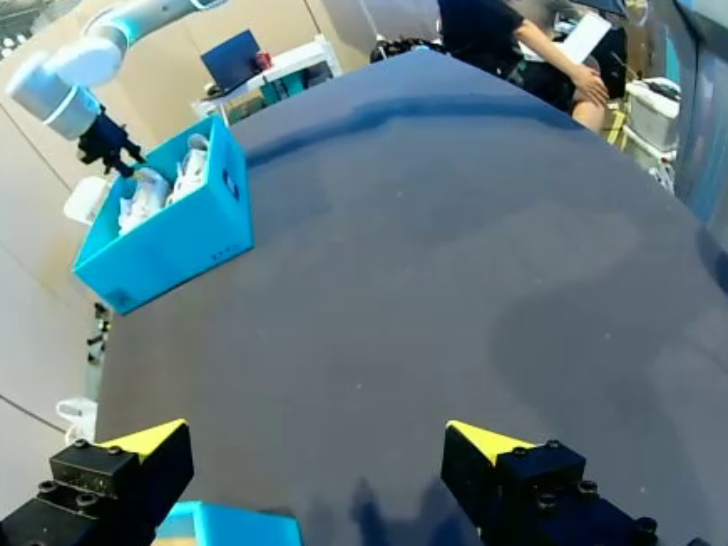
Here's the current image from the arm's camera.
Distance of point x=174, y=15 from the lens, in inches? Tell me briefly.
The distance from the camera to point x=174, y=15 is 18.1 in.

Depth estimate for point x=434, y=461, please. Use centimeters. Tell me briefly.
Seen from the camera, point x=434, y=461 lies at a depth of 28.5 cm.

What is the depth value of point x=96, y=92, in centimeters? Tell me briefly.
Point x=96, y=92 lies at roughly 179.2 cm from the camera.

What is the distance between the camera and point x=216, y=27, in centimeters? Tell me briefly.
Point x=216, y=27 sits 180.0 cm from the camera.

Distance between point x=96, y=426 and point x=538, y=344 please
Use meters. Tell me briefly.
The distance separating point x=96, y=426 and point x=538, y=344 is roughly 0.627 m.

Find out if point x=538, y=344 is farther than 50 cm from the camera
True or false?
false

